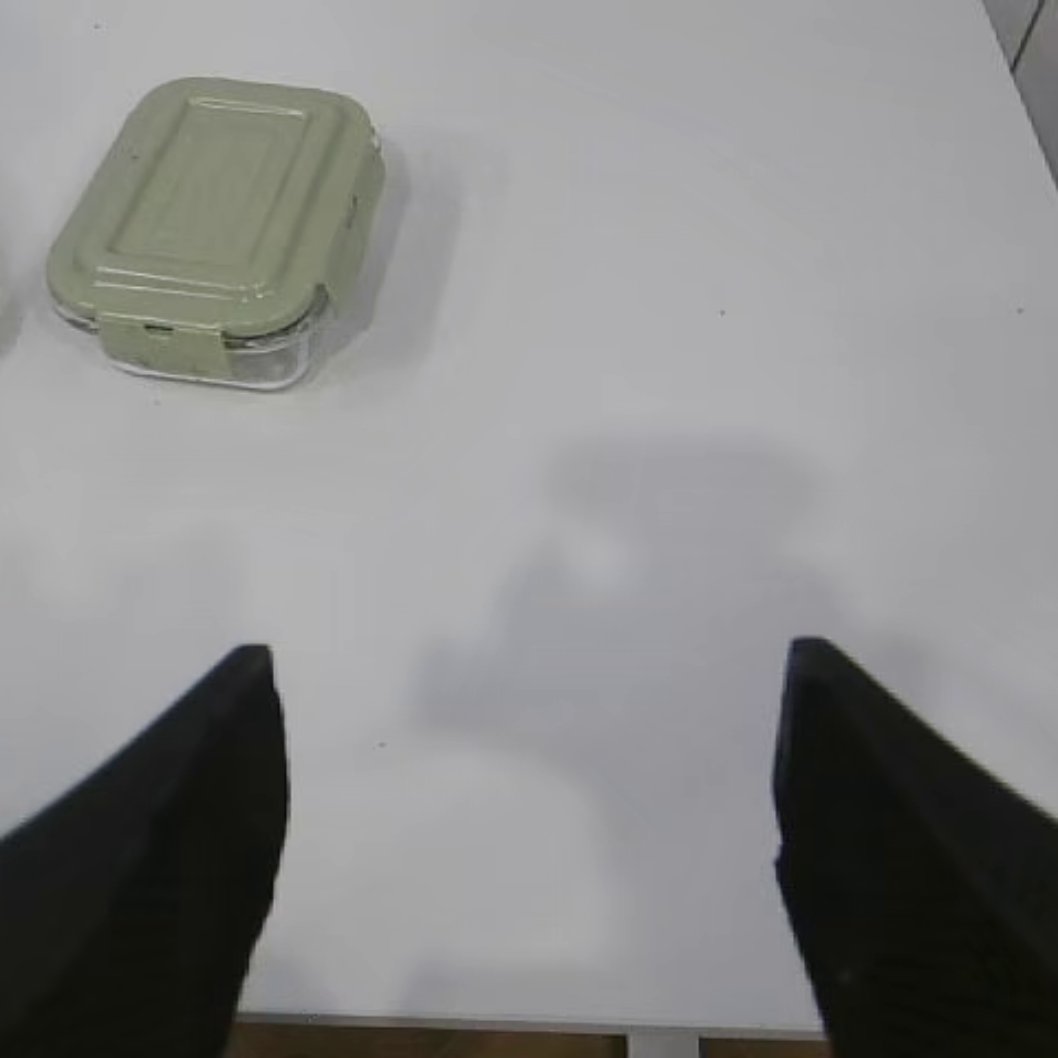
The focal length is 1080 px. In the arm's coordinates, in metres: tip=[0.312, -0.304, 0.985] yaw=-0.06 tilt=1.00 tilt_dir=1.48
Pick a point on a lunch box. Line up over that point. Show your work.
Lunch box: at (219, 225)
Spot straight below the gripper: (478, 1003)
Error right in the picture ≈ -0.100 m
Error up in the picture ≈ 0.260 m
Picture right, in the arm's axes = (cos(yaw), sin(yaw)) = (cos(-0.06), sin(-0.06)) = (0.998, -0.060)
Picture up, in the arm's axes = (-sin(yaw), cos(yaw)) = (0.060, 0.998)
Move = error right × picture right + error up × picture up = -0.100 × (0.998, -0.060) + 0.260 × (0.060, 0.998) = (-0.084, 0.265) m
Target = tip + move = (0.312, -0.304) + (-0.084, 0.265) = (0.228, -0.039) m
Distance to move = √((-0.084)² + 0.265²) = 0.278 m
Already lined up (within 0.02 m)? 0.278 ≥ 0.02, so no
